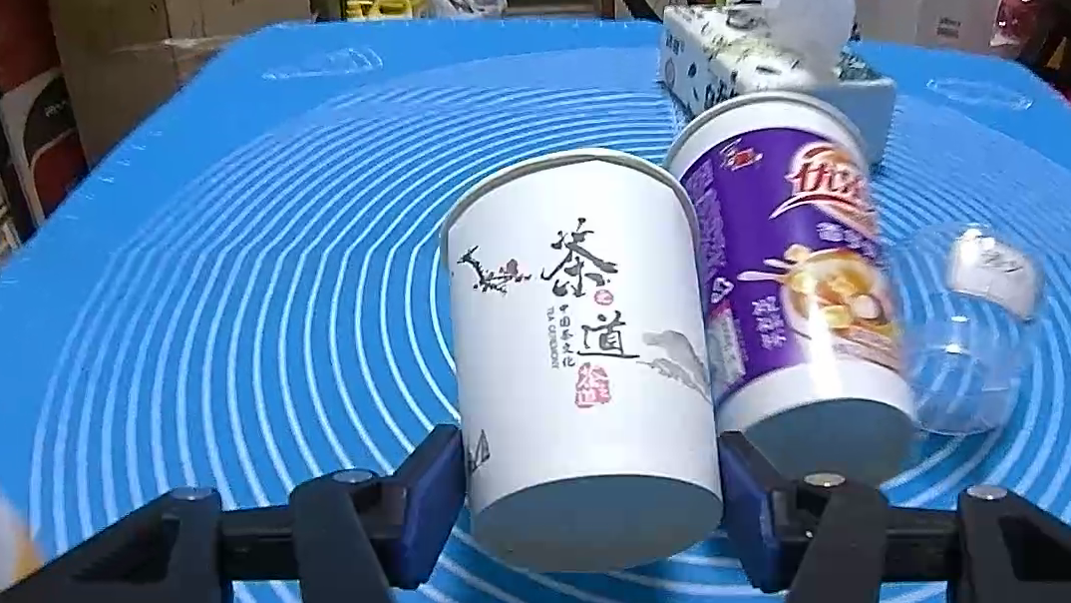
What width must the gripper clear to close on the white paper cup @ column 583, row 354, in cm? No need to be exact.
5 centimeters.
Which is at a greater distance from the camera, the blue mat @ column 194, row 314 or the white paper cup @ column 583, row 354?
The blue mat.
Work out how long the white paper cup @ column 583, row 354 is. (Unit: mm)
86 millimeters.
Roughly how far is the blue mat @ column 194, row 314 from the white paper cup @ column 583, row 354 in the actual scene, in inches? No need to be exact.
8 inches.
